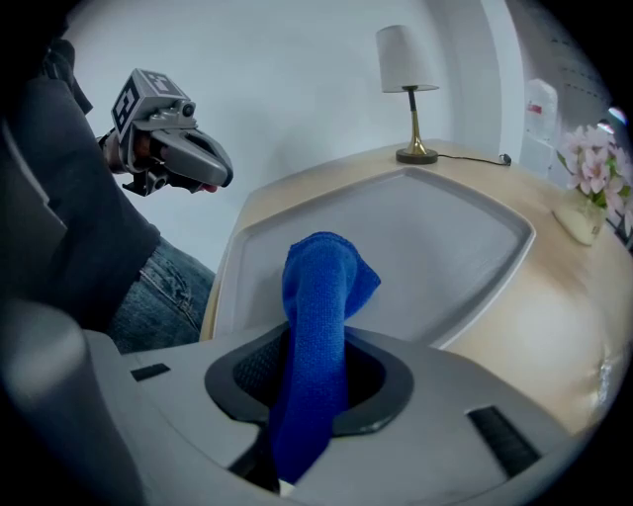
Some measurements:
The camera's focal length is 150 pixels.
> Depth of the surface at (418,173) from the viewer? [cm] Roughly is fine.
~25cm
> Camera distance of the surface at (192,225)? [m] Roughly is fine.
~0.61m
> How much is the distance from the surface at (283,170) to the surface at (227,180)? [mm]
~495mm
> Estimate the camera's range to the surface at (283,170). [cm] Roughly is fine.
~57cm
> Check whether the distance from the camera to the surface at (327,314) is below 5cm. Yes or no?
No
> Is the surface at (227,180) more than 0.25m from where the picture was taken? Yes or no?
No
